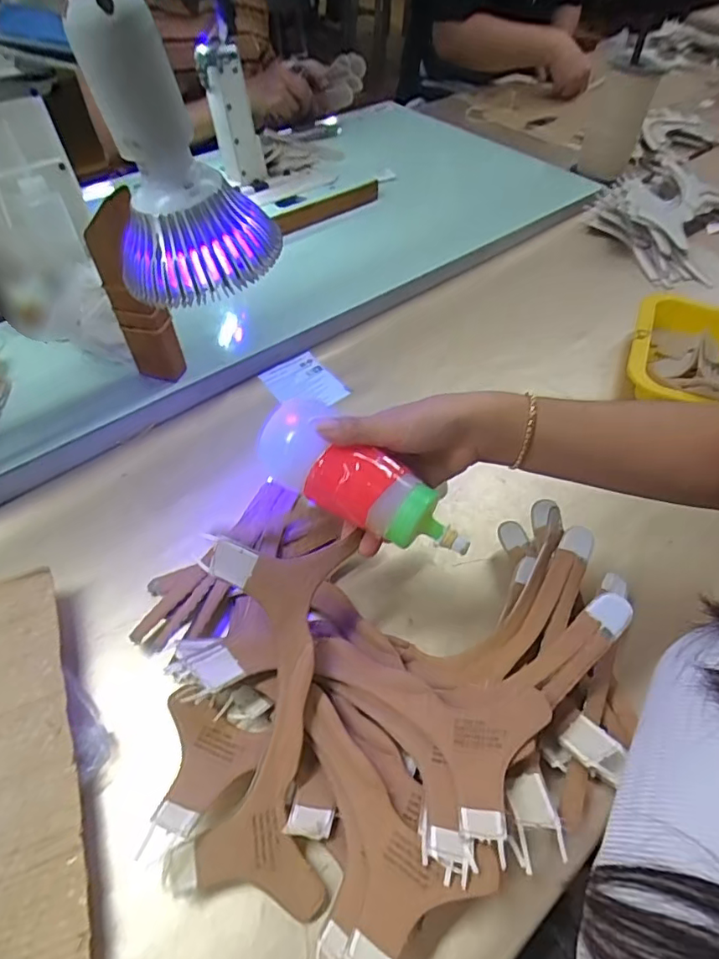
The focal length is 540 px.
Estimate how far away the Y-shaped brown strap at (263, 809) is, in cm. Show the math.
Edge pixels: (345, 528), (306, 923)
Actual size ≈ 26.2 cm
Size in pixels = √((345 − 306)² + (923 − 528)²) = 397 px
Depth = focal length × actual size ÷ size in pixels = 540 × 26.2 ÷ 397 = 35.6 cm
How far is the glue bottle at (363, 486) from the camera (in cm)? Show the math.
Edge pixels: (274, 412), (464, 554)
Actual size ≈ 16.3 cm
Size in pixels = √((464 − 274)² + (554 − 412)²) = 237 px
Depth = focal length × actual size ÷ size in pixels = 540 × 16.3 ÷ 237 = 37.1 cm
